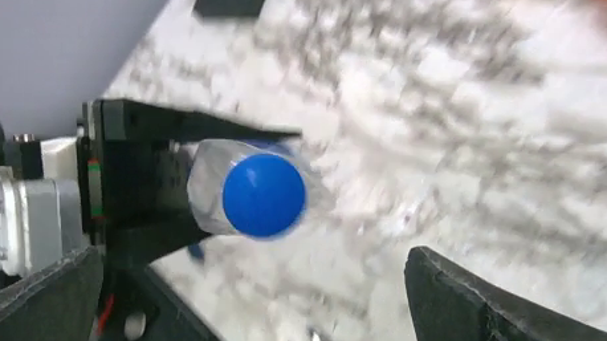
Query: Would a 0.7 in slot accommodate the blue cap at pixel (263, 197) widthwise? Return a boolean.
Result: false
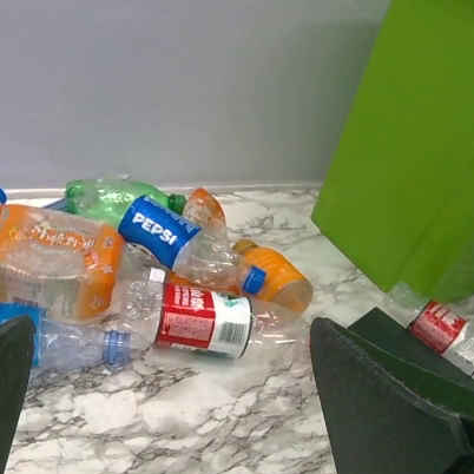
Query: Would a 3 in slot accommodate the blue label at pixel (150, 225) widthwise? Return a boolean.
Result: true
